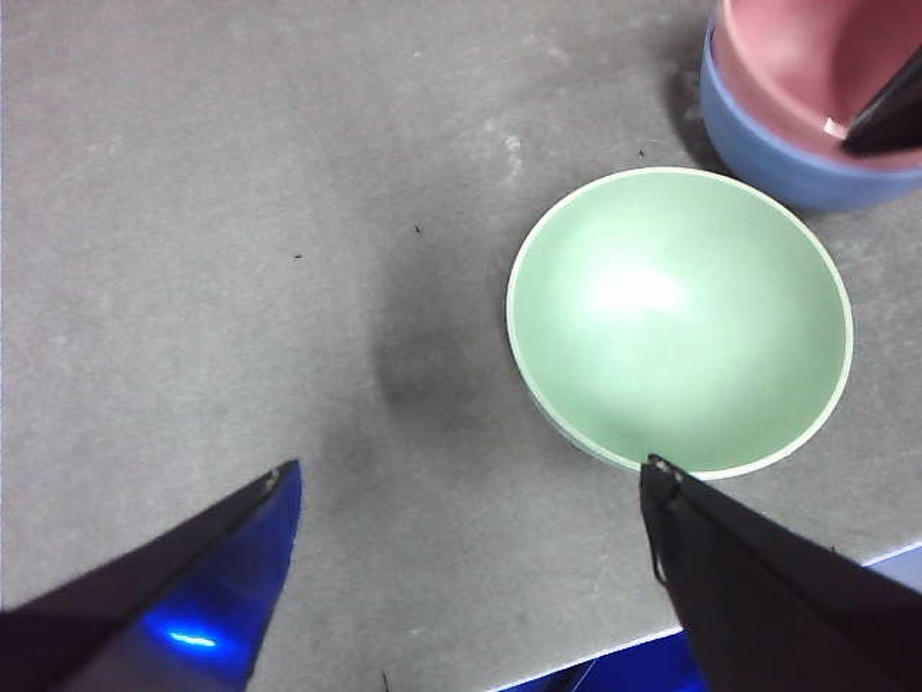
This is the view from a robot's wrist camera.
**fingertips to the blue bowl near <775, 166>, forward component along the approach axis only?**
About 9 inches.

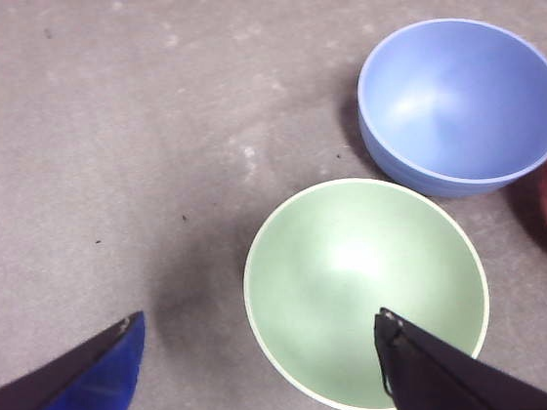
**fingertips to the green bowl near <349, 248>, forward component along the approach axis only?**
About 8 inches.

